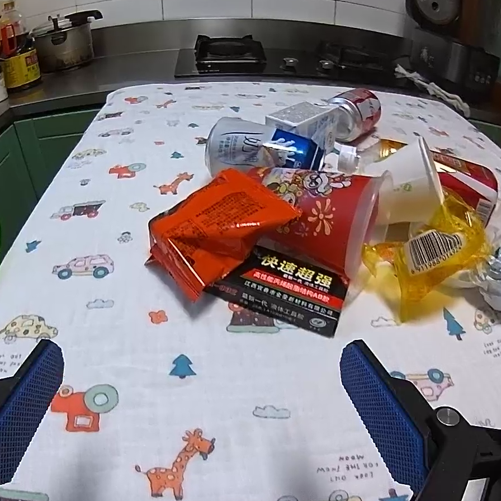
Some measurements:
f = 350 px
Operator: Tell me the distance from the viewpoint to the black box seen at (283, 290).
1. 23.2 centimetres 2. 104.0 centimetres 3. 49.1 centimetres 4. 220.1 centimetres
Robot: 1.
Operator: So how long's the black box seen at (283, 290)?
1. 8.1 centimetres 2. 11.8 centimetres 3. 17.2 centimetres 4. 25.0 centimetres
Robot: 1.
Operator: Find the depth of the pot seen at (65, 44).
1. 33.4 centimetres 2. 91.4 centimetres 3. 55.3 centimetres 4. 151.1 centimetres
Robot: 2.
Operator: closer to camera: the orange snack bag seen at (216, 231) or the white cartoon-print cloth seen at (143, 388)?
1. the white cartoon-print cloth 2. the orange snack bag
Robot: 1.
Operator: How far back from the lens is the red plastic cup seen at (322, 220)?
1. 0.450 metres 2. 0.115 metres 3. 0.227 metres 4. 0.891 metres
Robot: 3.
